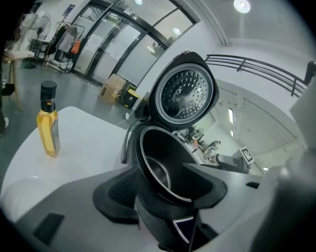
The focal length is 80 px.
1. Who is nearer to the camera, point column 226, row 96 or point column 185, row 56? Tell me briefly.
Point column 185, row 56, by the look of it.
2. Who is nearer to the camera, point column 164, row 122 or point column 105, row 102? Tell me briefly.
Point column 164, row 122, by the look of it.
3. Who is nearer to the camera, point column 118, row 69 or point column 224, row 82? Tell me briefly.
Point column 224, row 82, by the look of it.
